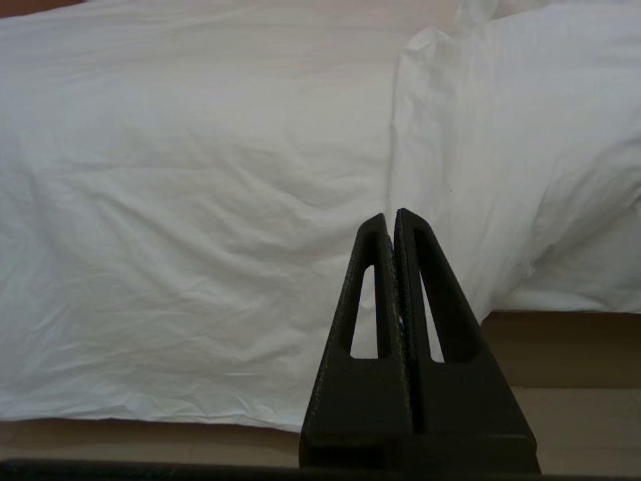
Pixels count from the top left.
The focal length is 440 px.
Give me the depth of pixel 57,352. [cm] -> 60.8 centimeters
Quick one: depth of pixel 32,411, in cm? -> 62.4 centimeters
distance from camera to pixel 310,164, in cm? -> 53.2 centimeters
